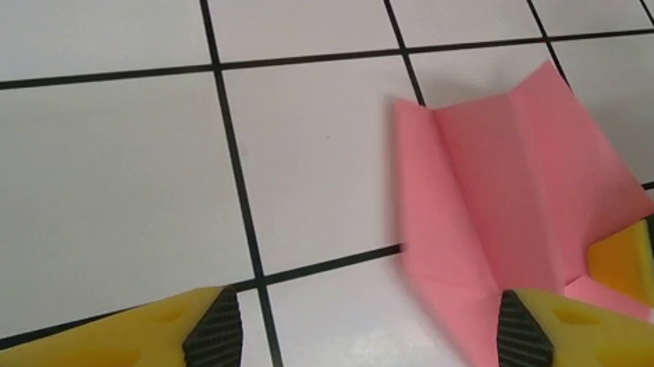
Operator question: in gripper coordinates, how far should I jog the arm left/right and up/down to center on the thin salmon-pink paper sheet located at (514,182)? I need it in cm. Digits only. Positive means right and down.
[6.8, 7.0]
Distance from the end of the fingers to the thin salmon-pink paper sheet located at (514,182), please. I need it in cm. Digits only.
17.5
